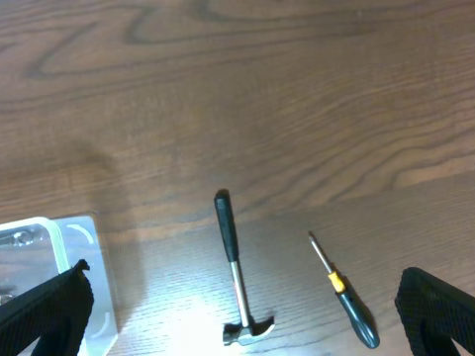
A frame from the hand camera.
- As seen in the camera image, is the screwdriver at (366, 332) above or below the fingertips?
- below
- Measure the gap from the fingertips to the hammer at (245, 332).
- 33.6 cm
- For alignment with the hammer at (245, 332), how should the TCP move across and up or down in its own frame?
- right: 0.4 cm and down: 26.6 cm
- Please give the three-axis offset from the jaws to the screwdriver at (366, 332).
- right: 14.6 cm, down: 25.2 cm and forward: 19.5 cm
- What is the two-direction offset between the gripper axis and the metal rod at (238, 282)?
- left: 0.5 cm and down: 21.2 cm
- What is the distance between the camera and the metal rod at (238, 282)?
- 39.7 cm
